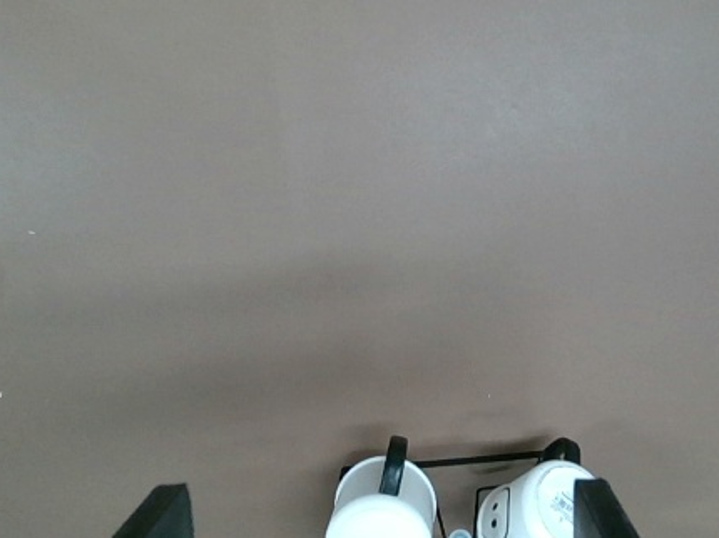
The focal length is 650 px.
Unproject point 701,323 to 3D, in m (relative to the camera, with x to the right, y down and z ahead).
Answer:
(0.342, 0.055, 0.615)

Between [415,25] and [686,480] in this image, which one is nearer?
[415,25]

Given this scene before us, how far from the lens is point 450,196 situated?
622 millimetres

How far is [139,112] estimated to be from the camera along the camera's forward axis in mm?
639

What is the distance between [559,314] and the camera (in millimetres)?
628

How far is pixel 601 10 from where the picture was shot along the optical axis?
0.58m

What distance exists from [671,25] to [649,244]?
20.9 cm

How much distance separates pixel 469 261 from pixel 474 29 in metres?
0.22

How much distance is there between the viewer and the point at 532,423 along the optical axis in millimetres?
648

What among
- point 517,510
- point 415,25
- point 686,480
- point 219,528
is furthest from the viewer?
point 219,528

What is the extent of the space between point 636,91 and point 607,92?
0.089 ft

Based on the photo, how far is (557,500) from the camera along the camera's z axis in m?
0.51

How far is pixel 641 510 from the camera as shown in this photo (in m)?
0.65

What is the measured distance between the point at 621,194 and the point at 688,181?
0.218ft

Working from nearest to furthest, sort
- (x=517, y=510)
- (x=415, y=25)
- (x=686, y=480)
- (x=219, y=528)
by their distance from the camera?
(x=517, y=510) → (x=415, y=25) → (x=686, y=480) → (x=219, y=528)

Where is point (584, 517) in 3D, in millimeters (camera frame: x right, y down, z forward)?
(48, 53, 133)

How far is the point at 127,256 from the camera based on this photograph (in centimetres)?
66.2

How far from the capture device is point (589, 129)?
0.60 m

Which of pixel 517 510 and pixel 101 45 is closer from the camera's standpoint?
pixel 517 510

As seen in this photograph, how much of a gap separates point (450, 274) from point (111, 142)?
0.35 m

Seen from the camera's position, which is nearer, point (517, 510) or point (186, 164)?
point (517, 510)

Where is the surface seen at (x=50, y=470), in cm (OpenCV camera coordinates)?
(-31.7, 20.9, 70.6)

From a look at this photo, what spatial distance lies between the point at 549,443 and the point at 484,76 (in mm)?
374
